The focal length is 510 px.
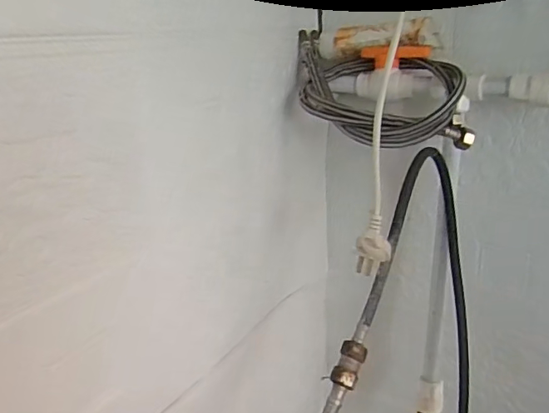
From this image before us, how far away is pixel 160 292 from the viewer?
19.40 inches

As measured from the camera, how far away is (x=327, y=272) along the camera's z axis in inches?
31.88

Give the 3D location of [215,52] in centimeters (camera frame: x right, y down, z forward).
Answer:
(-6.0, -15.6, 52.0)

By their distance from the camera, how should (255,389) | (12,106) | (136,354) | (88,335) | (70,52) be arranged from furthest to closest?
1. (255,389)
2. (136,354)
3. (88,335)
4. (70,52)
5. (12,106)

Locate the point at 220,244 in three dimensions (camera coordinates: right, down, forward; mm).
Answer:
(-60, 42, 569)

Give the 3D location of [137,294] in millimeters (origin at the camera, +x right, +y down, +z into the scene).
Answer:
(-125, 80, 468)

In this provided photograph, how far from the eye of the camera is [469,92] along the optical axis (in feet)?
2.005

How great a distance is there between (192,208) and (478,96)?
36.0cm

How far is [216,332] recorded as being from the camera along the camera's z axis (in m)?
0.585

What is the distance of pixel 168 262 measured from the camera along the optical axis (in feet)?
1.636

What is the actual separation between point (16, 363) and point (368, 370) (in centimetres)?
68.4

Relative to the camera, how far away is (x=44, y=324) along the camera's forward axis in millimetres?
387

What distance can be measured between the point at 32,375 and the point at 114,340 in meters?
0.078

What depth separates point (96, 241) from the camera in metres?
0.421

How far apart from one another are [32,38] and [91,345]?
245 millimetres

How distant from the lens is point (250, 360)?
0.670m

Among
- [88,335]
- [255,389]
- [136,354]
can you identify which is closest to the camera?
[88,335]

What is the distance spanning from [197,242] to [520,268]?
45.3 centimetres

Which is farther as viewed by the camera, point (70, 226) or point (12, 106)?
point (70, 226)

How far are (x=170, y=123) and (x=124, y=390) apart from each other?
0.810 ft

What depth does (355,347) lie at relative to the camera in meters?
0.474

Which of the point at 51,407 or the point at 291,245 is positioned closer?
the point at 51,407

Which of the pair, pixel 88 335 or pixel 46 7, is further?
pixel 88 335
